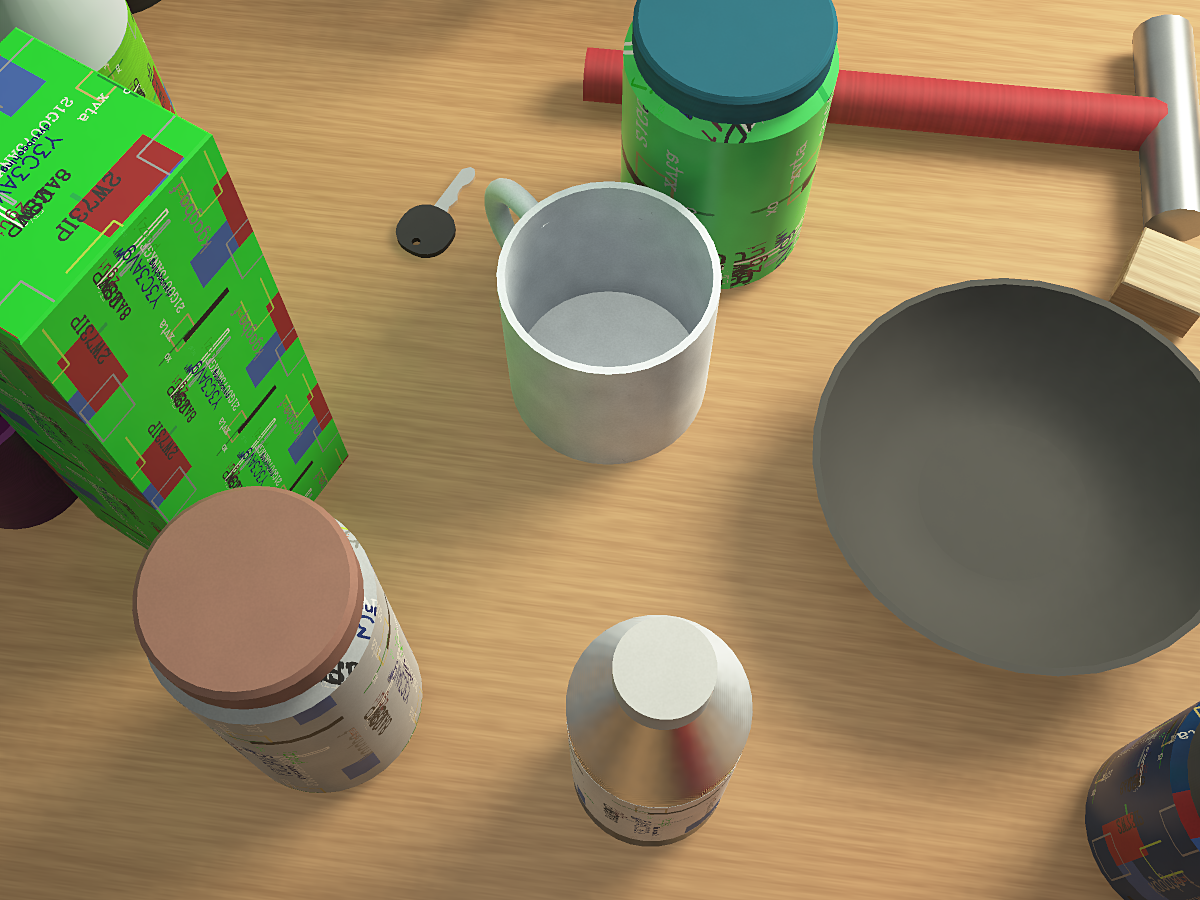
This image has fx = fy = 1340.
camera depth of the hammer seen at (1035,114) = 61.2cm
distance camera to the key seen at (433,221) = 61.3cm
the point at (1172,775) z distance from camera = 42.4cm
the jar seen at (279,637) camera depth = 39.1cm
